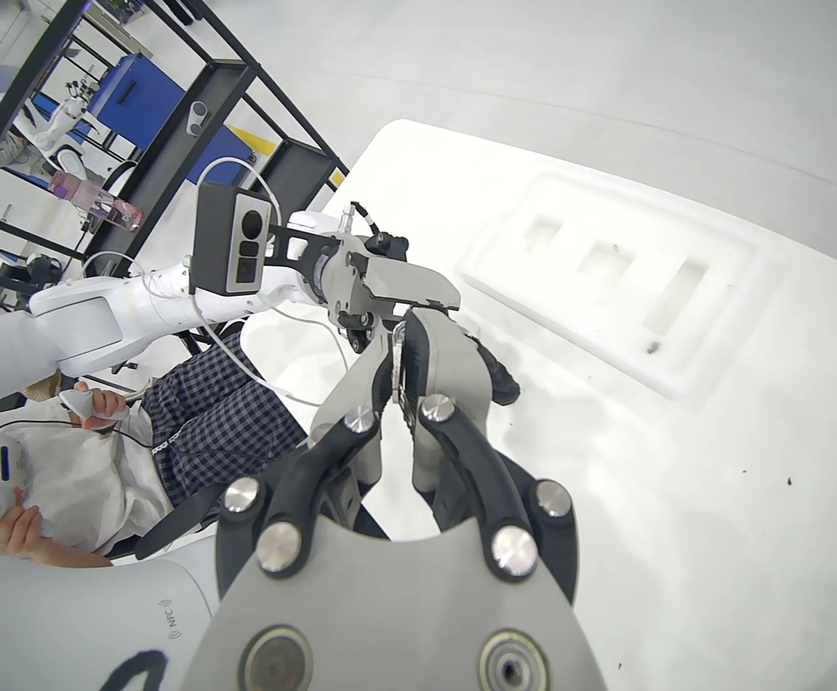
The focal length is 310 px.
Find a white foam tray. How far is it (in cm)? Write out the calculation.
Pixel: (641, 274)
Endpoints: (517, 200), (731, 322)
Size in pixels = √((731 − 517)² + (322 − 200)²) = 246 px
Real size ≈ 30.2 cm
Depth = focal length × real size / size in pixels = 310 × 30.2 / 246 = 38.1 cm
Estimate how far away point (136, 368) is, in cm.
208.0
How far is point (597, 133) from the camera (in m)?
1.135
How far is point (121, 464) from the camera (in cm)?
64.7
